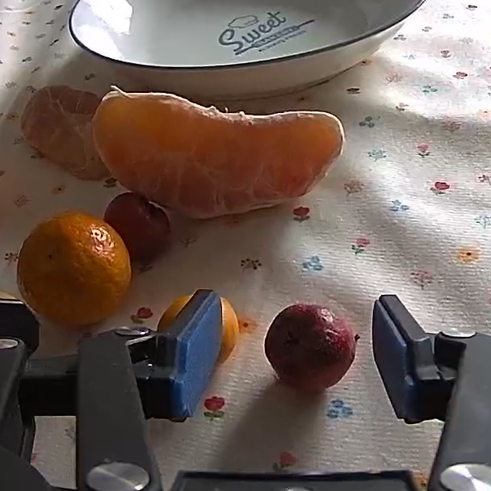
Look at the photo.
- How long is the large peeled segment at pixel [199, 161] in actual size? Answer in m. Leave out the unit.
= 0.09
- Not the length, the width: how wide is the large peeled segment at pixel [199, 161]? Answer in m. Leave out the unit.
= 0.04
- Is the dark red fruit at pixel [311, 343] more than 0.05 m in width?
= No.
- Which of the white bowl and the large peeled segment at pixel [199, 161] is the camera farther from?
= white bowl
